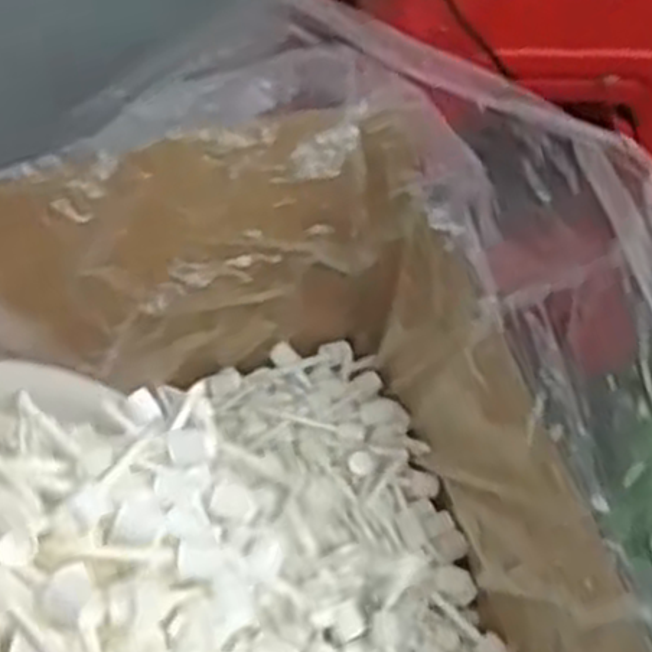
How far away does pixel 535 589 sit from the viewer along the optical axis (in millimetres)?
598

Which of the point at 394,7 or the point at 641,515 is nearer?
the point at 641,515

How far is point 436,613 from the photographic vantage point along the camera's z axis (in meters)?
0.76

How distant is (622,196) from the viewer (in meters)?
0.68

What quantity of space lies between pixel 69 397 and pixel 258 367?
29.0 centimetres

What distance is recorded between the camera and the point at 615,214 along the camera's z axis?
68.1cm

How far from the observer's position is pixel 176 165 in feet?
2.18

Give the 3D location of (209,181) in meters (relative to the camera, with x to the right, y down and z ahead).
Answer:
(-0.071, -0.089, 0.679)

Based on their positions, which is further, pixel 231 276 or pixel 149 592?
pixel 231 276

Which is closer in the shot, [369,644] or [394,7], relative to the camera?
[369,644]

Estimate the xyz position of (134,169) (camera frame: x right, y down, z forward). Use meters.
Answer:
(-0.112, -0.092, 0.644)

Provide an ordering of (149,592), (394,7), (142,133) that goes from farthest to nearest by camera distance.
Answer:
(394,7) > (142,133) > (149,592)

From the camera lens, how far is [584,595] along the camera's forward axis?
21.97 inches

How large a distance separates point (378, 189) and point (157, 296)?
0.16m

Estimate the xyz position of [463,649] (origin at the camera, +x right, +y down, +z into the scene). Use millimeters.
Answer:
(92, 217, 750)

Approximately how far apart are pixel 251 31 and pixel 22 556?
414 mm

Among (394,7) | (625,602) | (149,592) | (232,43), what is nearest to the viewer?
(149,592)

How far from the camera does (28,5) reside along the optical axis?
1.63 metres

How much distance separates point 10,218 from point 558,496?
34.5cm

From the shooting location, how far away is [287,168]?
26.90 inches

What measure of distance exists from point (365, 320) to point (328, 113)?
0.21 meters

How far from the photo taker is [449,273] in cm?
67.6

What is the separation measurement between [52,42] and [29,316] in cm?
108.8
